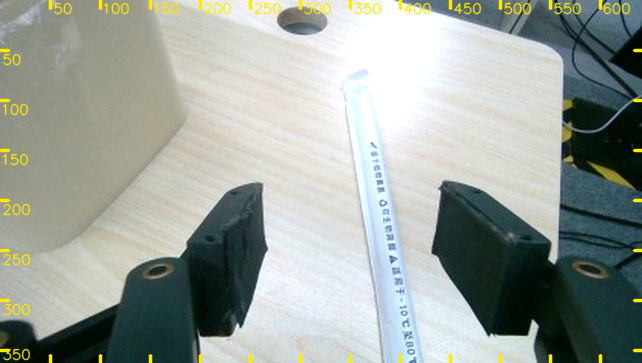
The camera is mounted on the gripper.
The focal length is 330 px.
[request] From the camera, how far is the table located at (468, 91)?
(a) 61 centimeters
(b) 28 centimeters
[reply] (b) 28 centimeters
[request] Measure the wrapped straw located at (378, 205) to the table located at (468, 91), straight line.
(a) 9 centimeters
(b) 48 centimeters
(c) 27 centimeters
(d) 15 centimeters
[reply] (d) 15 centimeters
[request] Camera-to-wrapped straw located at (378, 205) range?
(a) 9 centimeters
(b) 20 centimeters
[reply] (b) 20 centimeters
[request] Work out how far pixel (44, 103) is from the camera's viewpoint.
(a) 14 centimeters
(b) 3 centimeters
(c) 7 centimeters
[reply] (a) 14 centimeters
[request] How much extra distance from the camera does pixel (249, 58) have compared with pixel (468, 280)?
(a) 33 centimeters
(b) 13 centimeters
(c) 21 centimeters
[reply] (c) 21 centimeters
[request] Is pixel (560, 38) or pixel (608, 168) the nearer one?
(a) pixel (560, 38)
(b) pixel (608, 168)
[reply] (b) pixel (608, 168)
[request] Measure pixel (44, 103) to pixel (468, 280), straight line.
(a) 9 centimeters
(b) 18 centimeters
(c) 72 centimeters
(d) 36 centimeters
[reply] (b) 18 centimeters
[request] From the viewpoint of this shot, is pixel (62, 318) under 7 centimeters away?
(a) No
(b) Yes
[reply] (a) No
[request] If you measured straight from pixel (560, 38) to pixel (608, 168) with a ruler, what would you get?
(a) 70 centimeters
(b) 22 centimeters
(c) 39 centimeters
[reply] (a) 70 centimeters
